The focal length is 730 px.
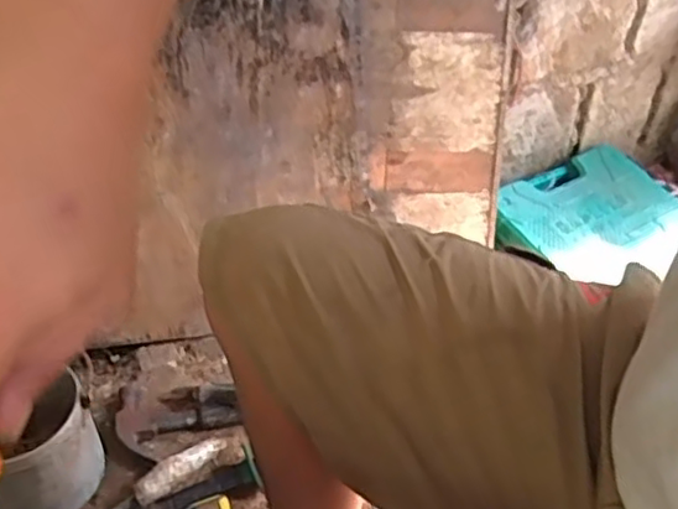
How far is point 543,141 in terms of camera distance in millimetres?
1339

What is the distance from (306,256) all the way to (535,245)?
778mm

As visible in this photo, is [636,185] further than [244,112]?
Yes

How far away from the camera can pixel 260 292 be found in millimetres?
489

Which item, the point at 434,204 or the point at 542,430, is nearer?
the point at 542,430

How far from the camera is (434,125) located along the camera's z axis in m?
1.071

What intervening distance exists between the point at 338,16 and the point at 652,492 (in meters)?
0.824

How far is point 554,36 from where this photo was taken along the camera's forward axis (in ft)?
3.985

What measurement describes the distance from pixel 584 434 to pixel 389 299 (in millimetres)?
138

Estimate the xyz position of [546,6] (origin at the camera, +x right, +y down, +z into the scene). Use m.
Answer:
(0.323, -0.388, 1.173)

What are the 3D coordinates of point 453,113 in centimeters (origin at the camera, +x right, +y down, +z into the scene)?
(16.3, -20.2, 106.1)

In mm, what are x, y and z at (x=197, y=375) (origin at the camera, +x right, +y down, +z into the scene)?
(-206, 176, 1052)

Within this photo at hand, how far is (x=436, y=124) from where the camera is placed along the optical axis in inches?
42.14

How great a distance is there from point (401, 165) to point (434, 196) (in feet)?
0.224

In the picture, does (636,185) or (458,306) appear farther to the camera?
(636,185)

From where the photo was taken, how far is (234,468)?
90.7cm

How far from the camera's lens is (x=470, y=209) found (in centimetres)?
110.2

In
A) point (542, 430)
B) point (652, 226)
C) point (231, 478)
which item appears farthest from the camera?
point (652, 226)

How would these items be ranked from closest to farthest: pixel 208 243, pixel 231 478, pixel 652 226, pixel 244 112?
pixel 208 243
pixel 231 478
pixel 244 112
pixel 652 226

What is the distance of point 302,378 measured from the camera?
0.488 meters

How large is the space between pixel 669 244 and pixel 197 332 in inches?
30.47

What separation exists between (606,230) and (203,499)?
0.776 m

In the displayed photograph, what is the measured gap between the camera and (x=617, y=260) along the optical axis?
1.207m
